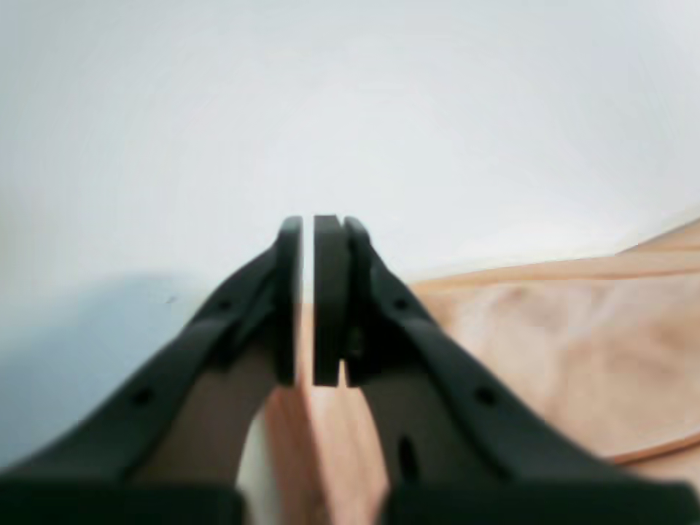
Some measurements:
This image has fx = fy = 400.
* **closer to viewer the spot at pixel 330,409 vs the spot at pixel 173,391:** The spot at pixel 173,391.
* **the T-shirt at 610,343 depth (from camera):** 0.183 meters.
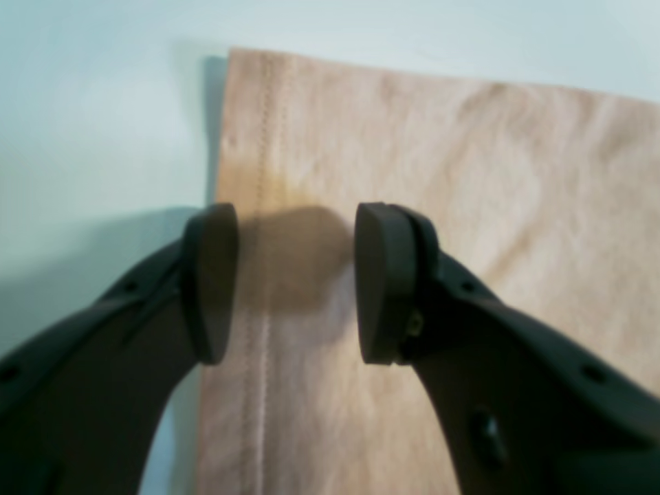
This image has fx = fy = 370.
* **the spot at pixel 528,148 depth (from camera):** 0.133 meters.
